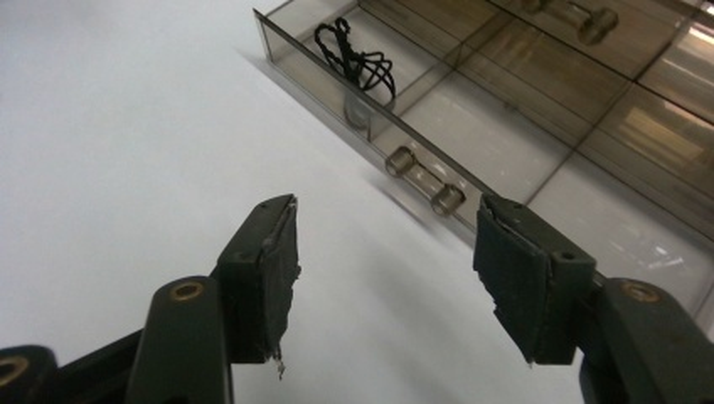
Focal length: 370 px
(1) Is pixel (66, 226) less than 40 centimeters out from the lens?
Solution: Yep
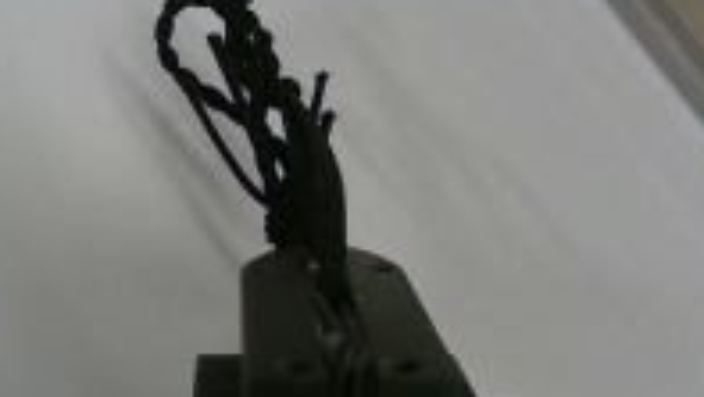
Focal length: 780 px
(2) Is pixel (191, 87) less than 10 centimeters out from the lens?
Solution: Nope
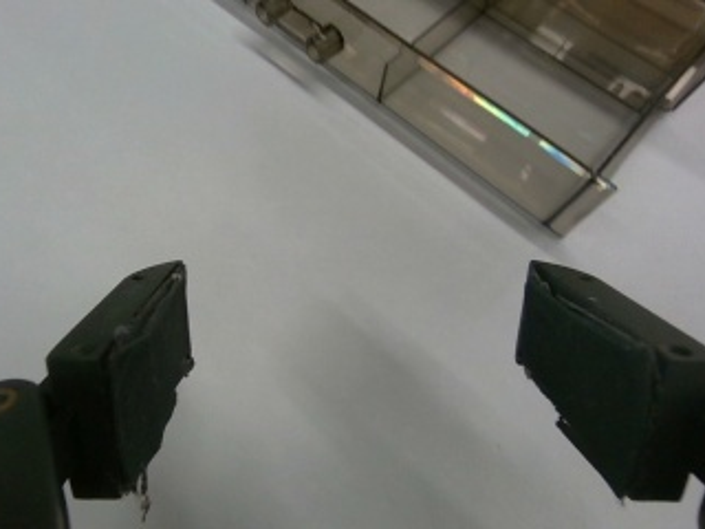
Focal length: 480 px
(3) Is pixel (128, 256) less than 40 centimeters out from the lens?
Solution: Yep
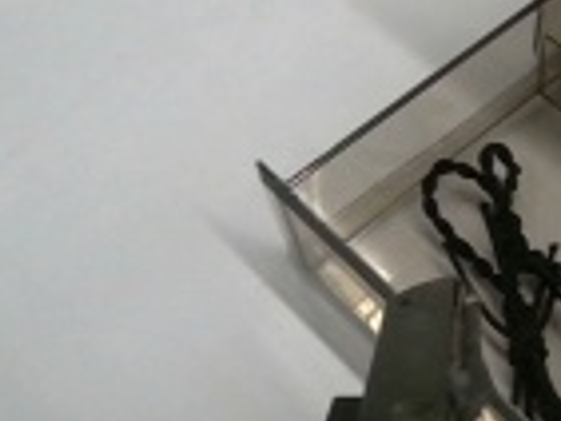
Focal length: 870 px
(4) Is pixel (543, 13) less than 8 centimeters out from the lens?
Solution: Nope
